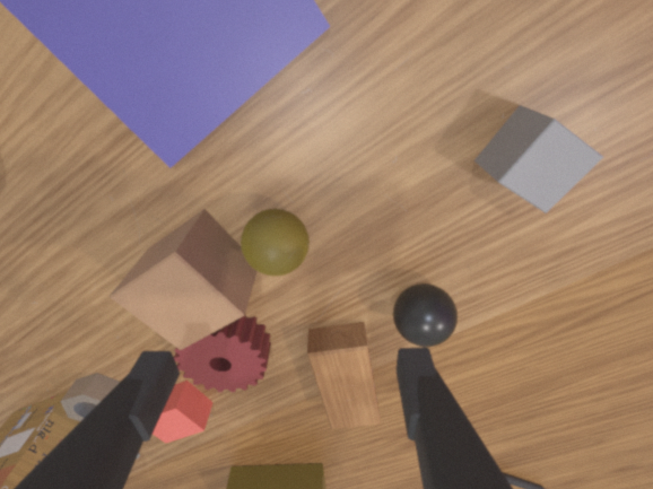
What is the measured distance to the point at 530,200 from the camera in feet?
0.449

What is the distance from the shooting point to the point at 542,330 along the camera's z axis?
0.214m

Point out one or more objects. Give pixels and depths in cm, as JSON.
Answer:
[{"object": "cube", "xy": [537, 157], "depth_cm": 12.8}, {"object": "gear", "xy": [233, 346], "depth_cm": 19.1}, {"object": "tile", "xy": [170, 47], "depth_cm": 13.0}, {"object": "ball", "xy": [275, 242], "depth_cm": 14.5}, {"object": "block", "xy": [189, 282], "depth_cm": 14.2}]

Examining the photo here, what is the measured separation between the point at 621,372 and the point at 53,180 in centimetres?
36.1

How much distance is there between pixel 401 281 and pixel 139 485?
0.330 metres

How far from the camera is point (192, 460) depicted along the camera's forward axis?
29.8 centimetres

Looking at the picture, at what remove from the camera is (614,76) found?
0.138 meters

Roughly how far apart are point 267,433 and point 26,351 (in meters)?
0.177

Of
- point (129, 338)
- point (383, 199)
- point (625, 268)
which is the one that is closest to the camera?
point (383, 199)

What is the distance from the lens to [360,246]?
0.180 meters

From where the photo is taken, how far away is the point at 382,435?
0.277 metres

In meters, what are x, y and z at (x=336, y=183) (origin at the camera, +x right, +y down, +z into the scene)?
(0.005, -0.029, 0.162)

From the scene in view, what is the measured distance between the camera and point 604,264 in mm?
186

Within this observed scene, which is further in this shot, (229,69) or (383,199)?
(383,199)

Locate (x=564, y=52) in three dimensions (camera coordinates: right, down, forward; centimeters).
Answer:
(9.2, -7.4, 13.4)

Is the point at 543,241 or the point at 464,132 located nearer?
the point at 464,132

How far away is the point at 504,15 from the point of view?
0.128 m

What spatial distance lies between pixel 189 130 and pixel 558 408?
1.026 feet
